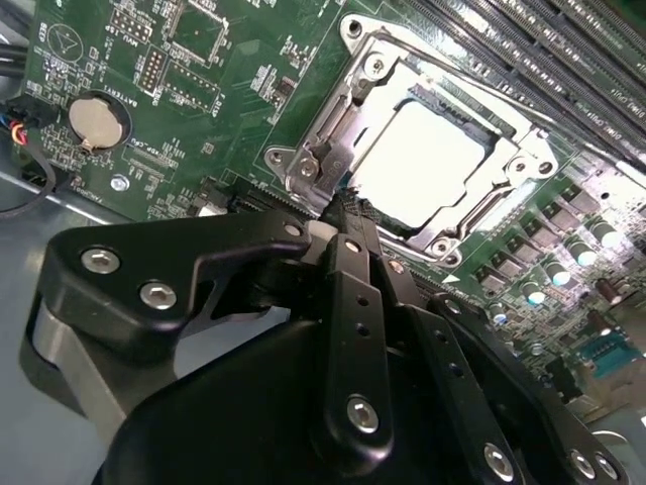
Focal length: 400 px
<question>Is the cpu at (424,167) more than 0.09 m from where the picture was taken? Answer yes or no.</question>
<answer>yes</answer>
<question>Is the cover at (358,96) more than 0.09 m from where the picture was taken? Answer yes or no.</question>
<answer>yes</answer>
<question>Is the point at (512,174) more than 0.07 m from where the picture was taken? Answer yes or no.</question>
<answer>yes</answer>
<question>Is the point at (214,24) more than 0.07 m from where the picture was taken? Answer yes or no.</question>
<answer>yes</answer>
